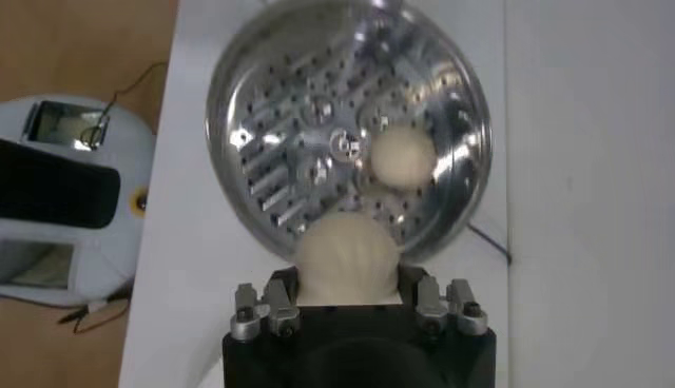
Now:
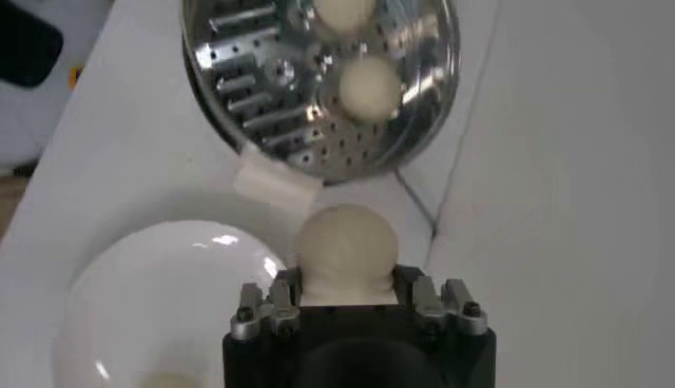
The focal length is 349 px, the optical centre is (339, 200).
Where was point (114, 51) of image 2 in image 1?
[163, 192]
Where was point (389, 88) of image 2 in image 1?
[423, 153]
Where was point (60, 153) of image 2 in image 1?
[143, 299]
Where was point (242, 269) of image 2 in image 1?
hidden
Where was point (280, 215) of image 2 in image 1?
hidden
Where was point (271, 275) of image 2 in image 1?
hidden
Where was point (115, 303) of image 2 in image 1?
out of view
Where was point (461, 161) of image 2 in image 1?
[515, 179]
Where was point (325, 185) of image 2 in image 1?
hidden
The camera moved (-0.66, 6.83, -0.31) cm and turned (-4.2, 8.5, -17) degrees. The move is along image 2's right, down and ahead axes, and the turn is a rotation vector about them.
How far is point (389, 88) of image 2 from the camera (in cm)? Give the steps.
Match in image 1: (423, 153)
Lens distortion: small
Without the rotation = (423, 153) rotated by (4.2, -8.5, 17) degrees = (385, 147)
Shift in y = 147 - 88 = 59 px
Pixels from centre = 147 - 200 = -53 px
Depth = (focal length · move down - pixels from centre · move ahead) / shift = (349 · 6.83 - (-53) · (-0.31)) / 59 = (2383.67 - 16.43) / 59 = 2367.24 / 59 = 40.1 cm
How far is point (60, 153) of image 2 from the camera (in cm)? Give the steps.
Match in image 1: (143, 299)
Lens distortion: small
Without the rotation = (143, 299) rotated by (4.2, -8.5, 17) degrees = (52, 206)
Shift in y = 206 - 153 = 53 px
Pixels from centre = 206 - 200 = 6 px
Depth = (focal length · move down - pixels from centre · move ahead) / shift = (349 · 6.83 - 6 · (-0.31)) / 53 = (2383.67 - (-1.86)) / 53 = 2385.53 / 53 = 45.0 cm
